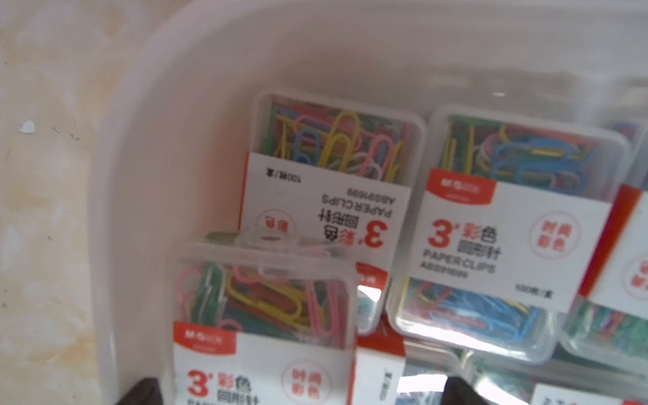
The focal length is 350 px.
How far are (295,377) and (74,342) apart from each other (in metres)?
0.131

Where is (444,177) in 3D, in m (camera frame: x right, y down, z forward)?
(0.034, -0.007, 0.104)

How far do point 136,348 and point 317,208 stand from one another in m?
0.059

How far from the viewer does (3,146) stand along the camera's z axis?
0.450ft

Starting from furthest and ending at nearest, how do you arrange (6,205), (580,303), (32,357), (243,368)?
(32,357)
(6,205)
(580,303)
(243,368)

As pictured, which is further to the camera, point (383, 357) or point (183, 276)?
point (383, 357)

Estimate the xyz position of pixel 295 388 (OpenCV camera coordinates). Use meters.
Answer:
(-0.008, 0.046, 0.094)

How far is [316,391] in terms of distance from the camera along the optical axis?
94 millimetres

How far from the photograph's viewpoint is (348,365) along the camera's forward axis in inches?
3.65

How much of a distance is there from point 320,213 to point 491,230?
49mm

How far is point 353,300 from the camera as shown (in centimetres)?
9.6

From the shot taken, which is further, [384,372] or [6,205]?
[6,205]

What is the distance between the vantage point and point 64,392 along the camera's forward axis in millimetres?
169

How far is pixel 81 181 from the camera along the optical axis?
139mm

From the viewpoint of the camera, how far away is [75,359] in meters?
0.164

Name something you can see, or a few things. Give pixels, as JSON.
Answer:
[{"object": "storage box", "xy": [170, 47]}]

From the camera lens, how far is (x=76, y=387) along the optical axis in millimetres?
168

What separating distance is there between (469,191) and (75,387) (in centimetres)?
19.7
